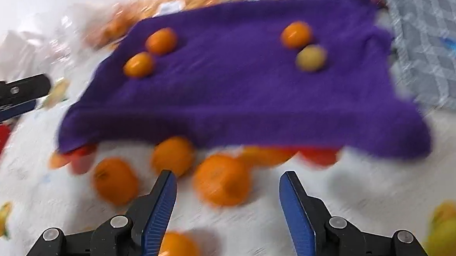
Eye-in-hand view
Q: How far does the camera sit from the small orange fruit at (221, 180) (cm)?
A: 15.7 cm
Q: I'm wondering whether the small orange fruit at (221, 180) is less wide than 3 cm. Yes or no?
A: No
